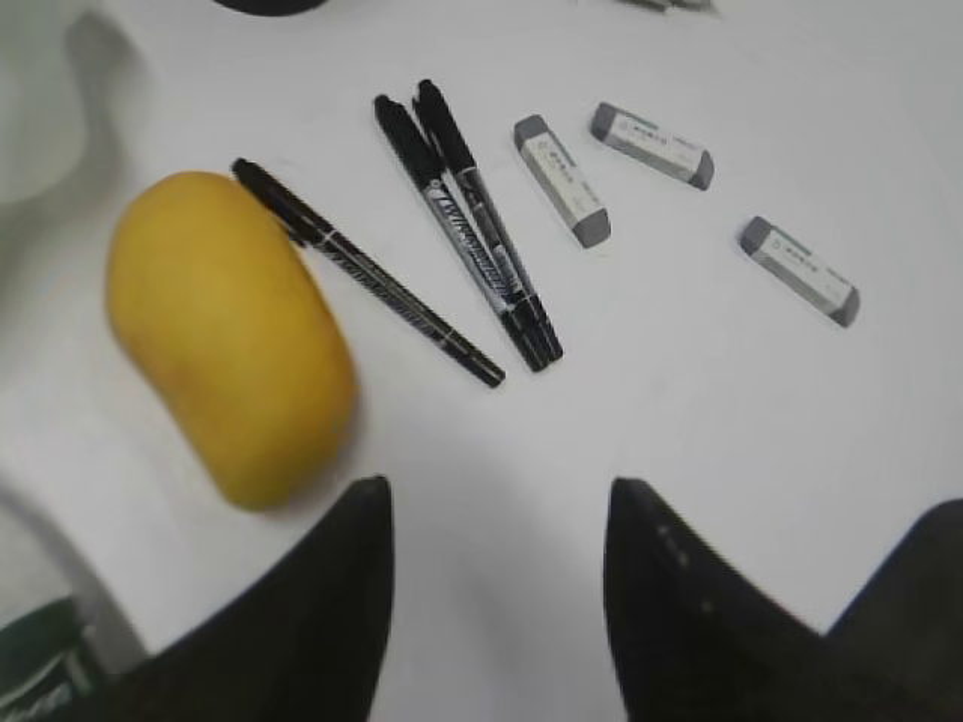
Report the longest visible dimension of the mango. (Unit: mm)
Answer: 110 mm
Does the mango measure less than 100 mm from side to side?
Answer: Yes
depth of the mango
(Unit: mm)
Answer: 226 mm
